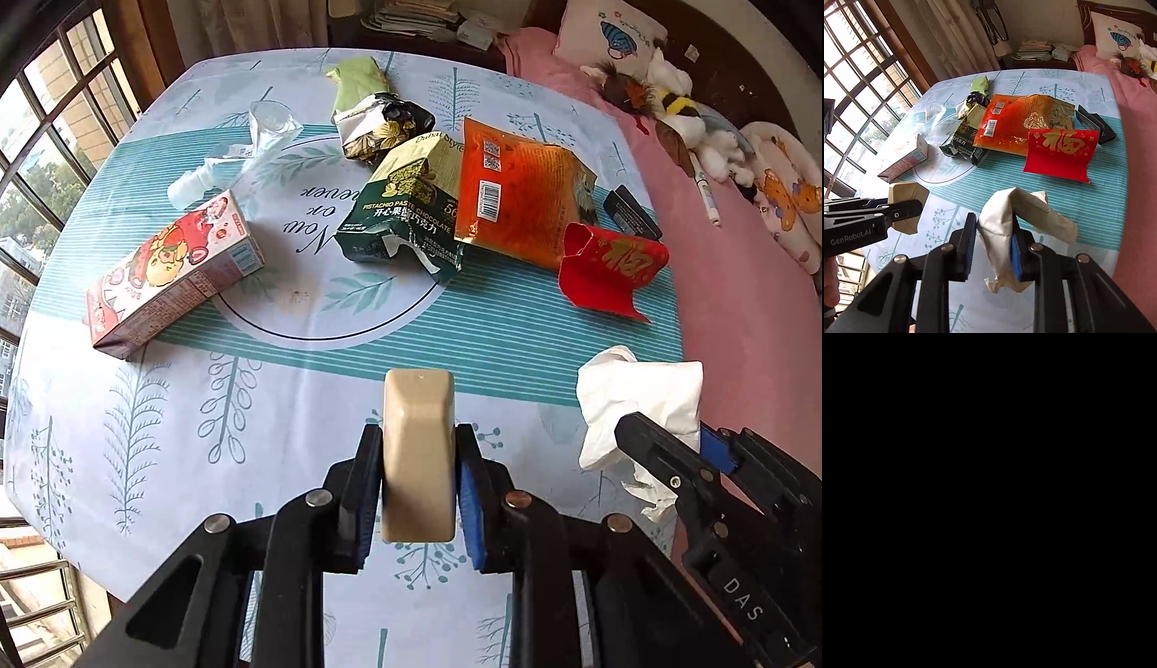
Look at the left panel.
Please determine how far apart the tablecloth at (157,418) and the orange foil pouch at (517,194) are. Answer in centimeters. Roughly is fine. Straight line: 29cm.
please estimate depth for the beige block-shaped wrapper at (418,450)
Answer in centimeters. Roughly is fine. About 9cm.
Camera-to-green chocolate bag at (408,220) range in centimeters? Roughly is fine. The green chocolate bag at (408,220) sits about 19cm away.
How far does the camera sit from the pink carton at (173,270) in centimeters? Roughly is fine. The depth is 17cm.
